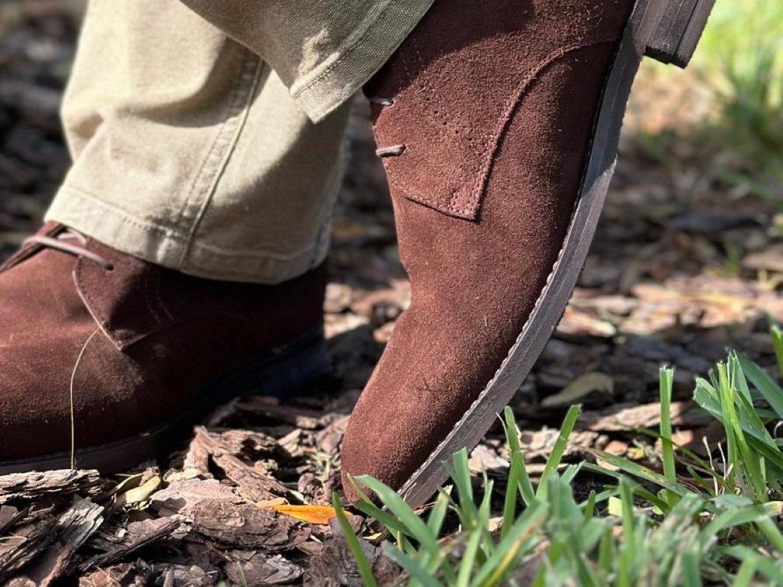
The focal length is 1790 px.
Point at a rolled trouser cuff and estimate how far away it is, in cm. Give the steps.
Position in the image: (179, 243)
Endpoints: (47, 212), (313, 266)
Span in the image = sqrt((313 - 47)^2 + (266 - 212)^2) = 271 px
Actual span ≈ 11.5 cm
Distance from the camera = focal length * actual span / span in the image = 1790 * 11.5 / 271 = 76.0 cm
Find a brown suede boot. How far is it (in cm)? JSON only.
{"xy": [531, 119], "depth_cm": 68.2}
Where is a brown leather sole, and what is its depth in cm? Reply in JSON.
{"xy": [647, 35], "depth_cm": 68.2}
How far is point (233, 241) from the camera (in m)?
0.76
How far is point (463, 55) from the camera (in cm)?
68.0
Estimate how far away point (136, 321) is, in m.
0.75
